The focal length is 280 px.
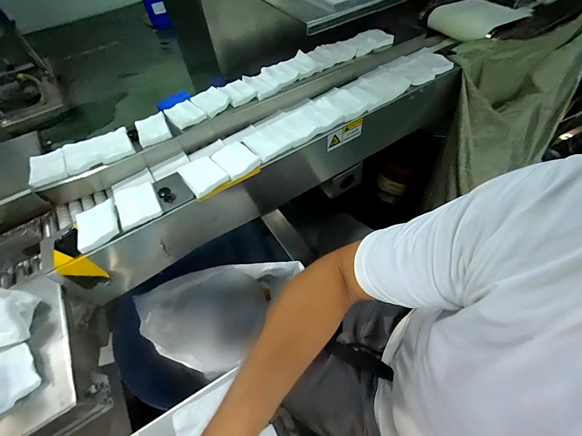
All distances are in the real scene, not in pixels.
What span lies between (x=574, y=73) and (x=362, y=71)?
846mm

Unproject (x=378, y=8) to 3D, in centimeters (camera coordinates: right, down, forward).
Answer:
(14.4, -34.6, 46.0)

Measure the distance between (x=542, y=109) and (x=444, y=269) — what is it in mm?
1193

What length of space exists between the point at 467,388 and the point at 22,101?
9.610 ft

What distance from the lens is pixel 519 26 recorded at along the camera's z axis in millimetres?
815

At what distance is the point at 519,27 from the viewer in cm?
80.9

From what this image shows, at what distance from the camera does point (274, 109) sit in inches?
28.67

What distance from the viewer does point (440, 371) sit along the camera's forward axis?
28.7cm

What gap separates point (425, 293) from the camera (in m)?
0.28

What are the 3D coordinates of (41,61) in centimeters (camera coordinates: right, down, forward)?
(-184.7, -116.1, 205.9)

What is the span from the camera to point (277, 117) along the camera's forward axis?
730mm

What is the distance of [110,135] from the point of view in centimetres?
62.5

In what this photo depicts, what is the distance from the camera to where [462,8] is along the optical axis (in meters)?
0.89

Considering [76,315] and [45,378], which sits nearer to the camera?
[45,378]

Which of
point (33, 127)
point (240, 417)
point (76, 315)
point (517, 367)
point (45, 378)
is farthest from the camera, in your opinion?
point (33, 127)

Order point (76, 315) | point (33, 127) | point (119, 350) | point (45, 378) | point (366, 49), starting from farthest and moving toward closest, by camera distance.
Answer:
point (33, 127)
point (76, 315)
point (119, 350)
point (366, 49)
point (45, 378)

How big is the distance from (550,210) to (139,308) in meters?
0.83

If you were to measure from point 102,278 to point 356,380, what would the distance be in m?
0.52

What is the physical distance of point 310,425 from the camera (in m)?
0.58

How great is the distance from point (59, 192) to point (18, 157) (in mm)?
281

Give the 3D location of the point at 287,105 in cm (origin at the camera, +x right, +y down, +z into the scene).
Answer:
(-0.9, -29.8, 73.8)

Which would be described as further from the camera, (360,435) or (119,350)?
(119,350)

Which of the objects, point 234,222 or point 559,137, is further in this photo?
point 559,137
